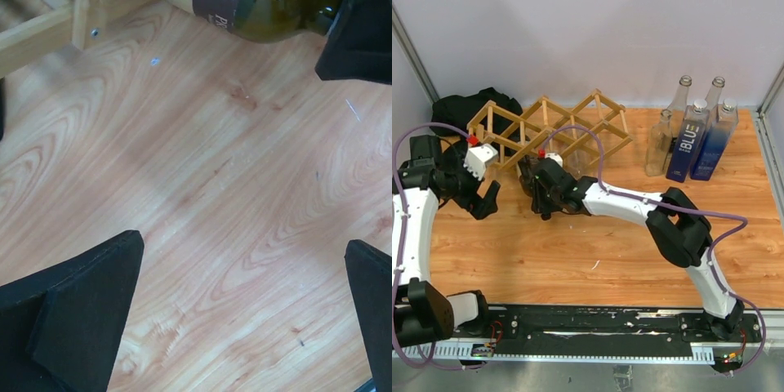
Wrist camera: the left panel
In this image, the rack slat at 15,41 sits on the gripper's left.
Ignoring sideways offset, the rack slat at 15,41 is ahead of the fingertips along the gripper's pointing direction by 9.6 cm.
